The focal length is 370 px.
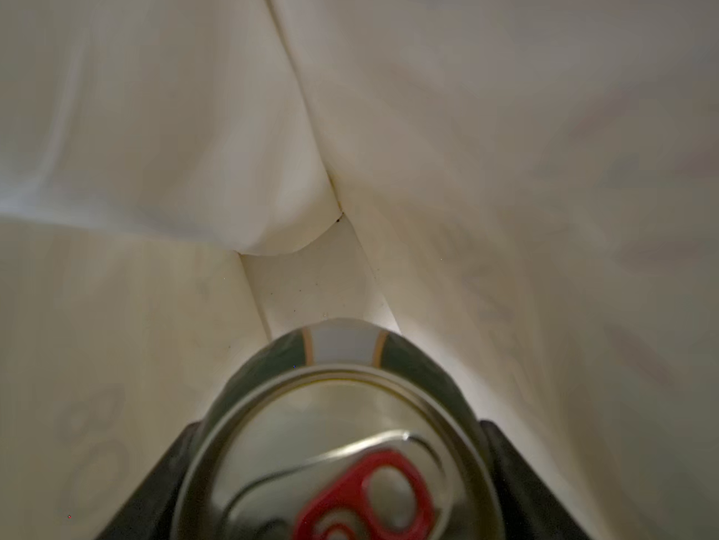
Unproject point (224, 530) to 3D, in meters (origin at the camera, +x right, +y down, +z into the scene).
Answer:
(-0.022, 0.039, 0.064)

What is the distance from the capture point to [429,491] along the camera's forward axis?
0.064m

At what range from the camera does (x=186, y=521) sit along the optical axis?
0.212 feet

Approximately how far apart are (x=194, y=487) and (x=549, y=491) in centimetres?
6.9

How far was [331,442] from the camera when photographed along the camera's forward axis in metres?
0.065

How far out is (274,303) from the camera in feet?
0.804

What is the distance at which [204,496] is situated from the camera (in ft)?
0.215

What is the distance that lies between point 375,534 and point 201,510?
0.096 feet

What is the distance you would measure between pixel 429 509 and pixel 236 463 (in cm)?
3.2

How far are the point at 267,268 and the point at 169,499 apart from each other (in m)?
0.179

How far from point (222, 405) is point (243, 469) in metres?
0.011

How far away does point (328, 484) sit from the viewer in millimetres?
63

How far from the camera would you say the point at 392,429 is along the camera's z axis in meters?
0.065

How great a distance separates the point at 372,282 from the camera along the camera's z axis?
247 millimetres

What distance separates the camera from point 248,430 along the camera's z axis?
0.067 metres

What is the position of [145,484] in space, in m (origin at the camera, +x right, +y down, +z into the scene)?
(-0.043, 0.040, 0.077)

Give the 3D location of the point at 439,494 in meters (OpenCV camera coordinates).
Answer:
(0.013, 0.034, 0.065)

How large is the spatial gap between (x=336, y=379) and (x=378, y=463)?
0.046ft
